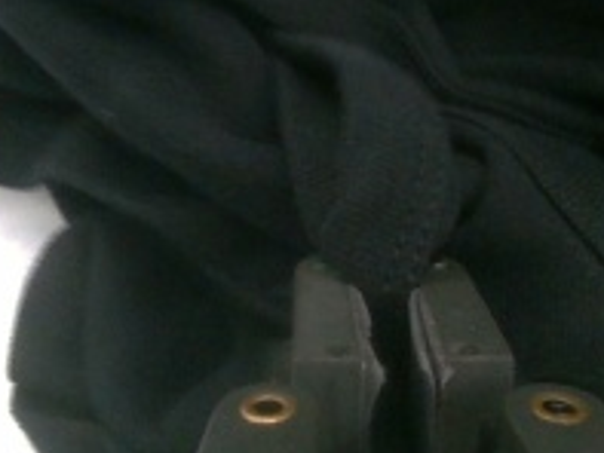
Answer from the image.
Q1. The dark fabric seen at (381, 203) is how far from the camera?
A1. It's 101mm away.

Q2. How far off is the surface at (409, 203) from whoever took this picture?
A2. Estimated at 102mm.

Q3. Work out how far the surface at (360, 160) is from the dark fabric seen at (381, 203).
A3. My estimate is 8mm.

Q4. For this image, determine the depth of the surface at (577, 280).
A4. It's roughly 113mm from the lens.

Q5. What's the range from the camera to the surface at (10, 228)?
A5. Its depth is about 176mm.

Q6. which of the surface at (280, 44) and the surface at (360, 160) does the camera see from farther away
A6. The surface at (280, 44) is further away.

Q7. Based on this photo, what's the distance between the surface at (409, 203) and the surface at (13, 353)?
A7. About 105mm, straight-line.

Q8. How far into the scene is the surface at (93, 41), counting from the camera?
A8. It's about 132mm away.

